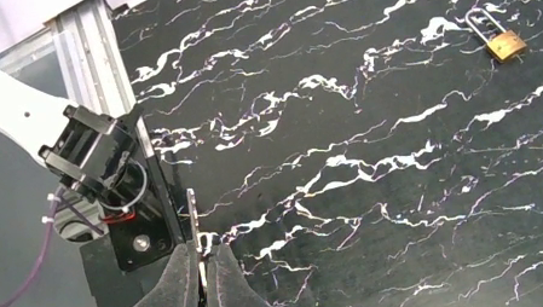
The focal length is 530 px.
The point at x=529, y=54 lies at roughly fifty-nine centimetres from the camera.
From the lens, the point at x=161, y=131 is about sixty-four centimetres away.
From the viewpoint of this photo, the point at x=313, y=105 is sixty-one centimetres away.
